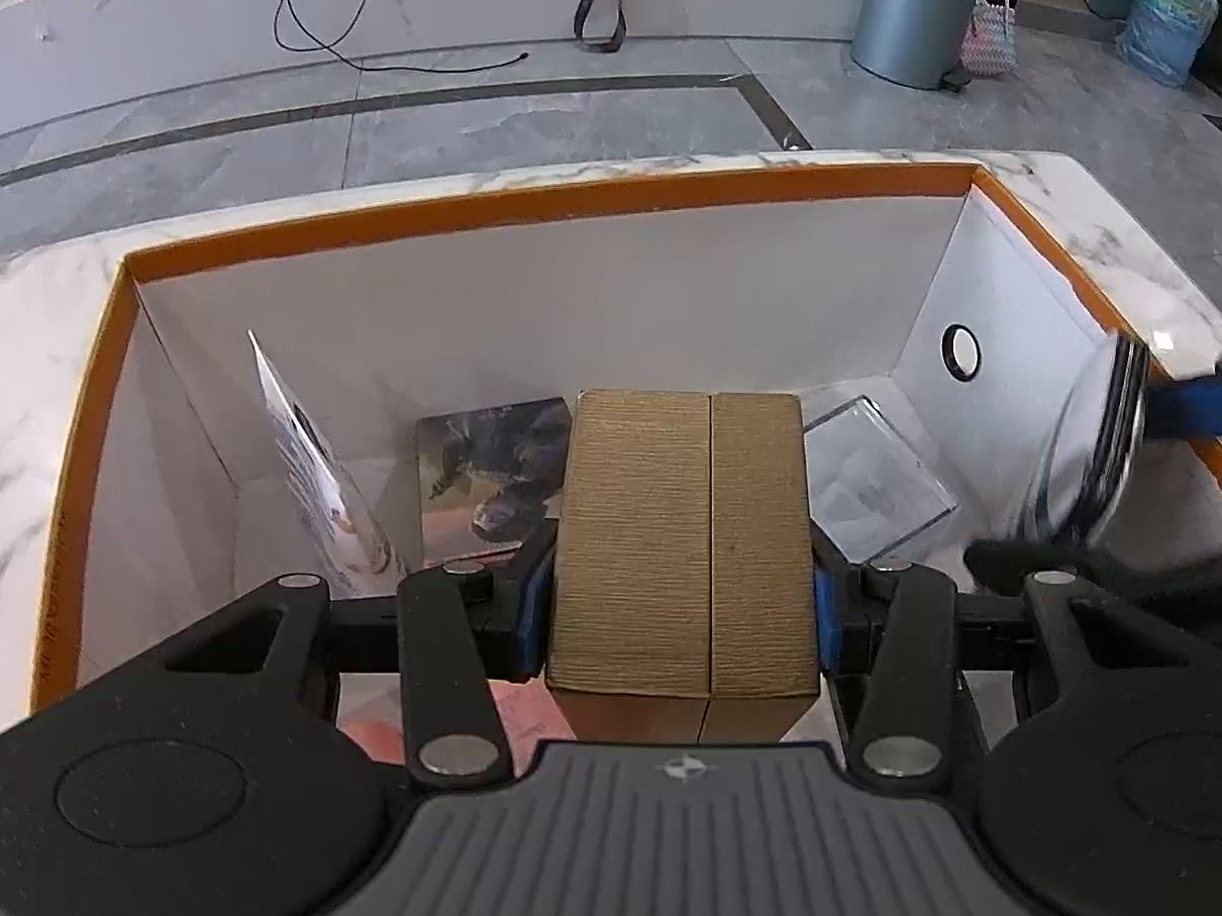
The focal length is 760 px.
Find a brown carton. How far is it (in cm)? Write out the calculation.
Position in the image: (682, 623)
Endpoints: (556, 565), (810, 570)
Size in the image = sqrt((810 - 556)^2 + (570 - 565)^2) = 254 px
Actual size: about 4.0 cm
Distance = focal length * actual size / size in the image = 760 * 4.0 / 254 = 12.0 cm
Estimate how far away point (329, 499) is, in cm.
15.7
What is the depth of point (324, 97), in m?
1.26
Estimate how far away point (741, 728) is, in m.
0.11
